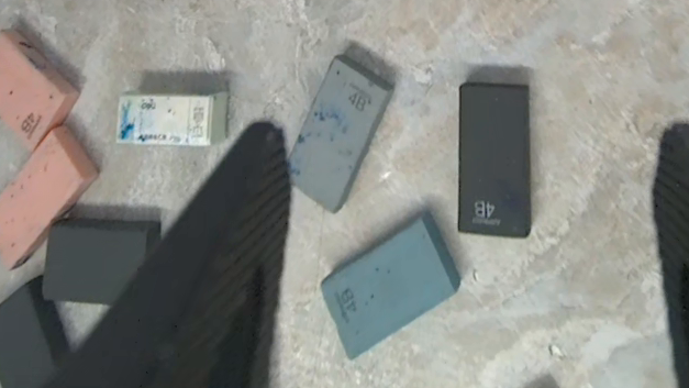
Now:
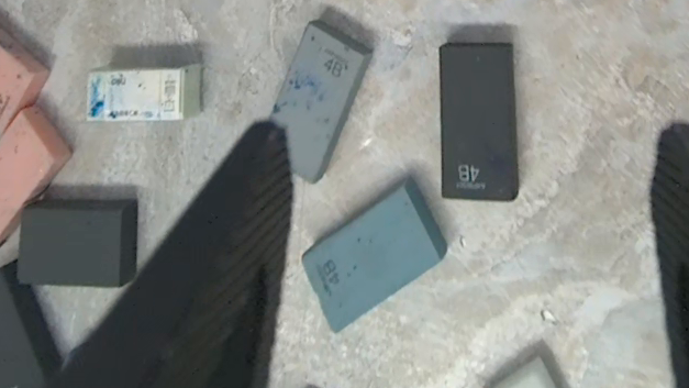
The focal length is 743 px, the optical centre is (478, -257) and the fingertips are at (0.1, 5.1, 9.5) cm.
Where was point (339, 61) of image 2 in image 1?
[362, 95]
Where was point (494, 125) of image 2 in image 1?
[509, 163]
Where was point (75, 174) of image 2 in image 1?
[101, 194]
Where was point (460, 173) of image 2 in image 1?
[476, 208]
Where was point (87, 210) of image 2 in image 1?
[112, 229]
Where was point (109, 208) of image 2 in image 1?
[134, 228]
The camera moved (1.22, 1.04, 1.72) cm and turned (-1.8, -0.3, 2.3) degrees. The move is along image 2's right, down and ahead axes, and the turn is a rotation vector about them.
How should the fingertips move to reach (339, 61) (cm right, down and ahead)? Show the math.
In image 1: (362, 95)
Lens distortion: small
With the camera's turn undone = (362, 95) rotated by (1.8, 0.3, -2.3) degrees = (381, 71)
Disparity in x = 381 - 339 = 42 px
Pixels from centre = 381 - 478 = -97 px
Depth = (focal length × move right - pixels from centre × move ahead) / disparity = (743 × 1.22 - (-97) × 1.72) / 42 = (906.46 - (-166.84)) / 42 = 1073.3 / 42 = 25.6 cm
Right of the camera ≈ -4.8 cm
Down from the camera ≈ 10.2 cm
Offset = (right, down, depth) - fingertips = (-4.8, 10.2, 25.6) - (0.1, 5.1, 9.5) = (-4.9, 5.1, 16.1) cm
Between the fingers? no
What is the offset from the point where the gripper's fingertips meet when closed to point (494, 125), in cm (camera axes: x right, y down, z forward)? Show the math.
In image 1: (509, 163)
Lens distortion: small
With the camera's turn undone = (509, 163) rotated by (1.8, 0.3, -2.3) degrees = (528, 131)
Disparity in x = 528 - 494 = 34 px
Pixels from centre = 528 - 478 = 50 px
Depth = (focal length × move right - pixels from centre × move ahead) / disparity = (743 × 1.22 - 50 × 1.72) / 34 = (906.46 - 86) / 34 = 820.46 / 34 = 24.1 cm
Right of the camera ≈ 0.6 cm
Down from the camera ≈ 11.6 cm
Offset = (right, down, depth) - fingertips = (0.6, 11.6, 24.1) - (0.1, 5.1, 9.5) = (0.5, 6.5, 14.6) cm
Between the fingers? no
